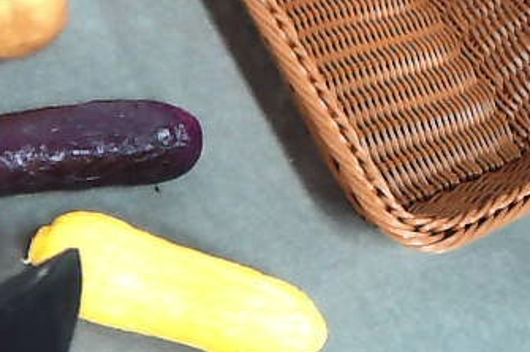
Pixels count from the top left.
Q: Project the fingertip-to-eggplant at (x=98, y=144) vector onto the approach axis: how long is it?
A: 18.9 centimeters.
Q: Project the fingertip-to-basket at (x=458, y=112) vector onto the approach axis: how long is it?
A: 31.9 centimeters.
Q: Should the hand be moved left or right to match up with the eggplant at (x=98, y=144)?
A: Left.
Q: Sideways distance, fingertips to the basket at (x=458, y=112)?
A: Right 8.4 centimeters.
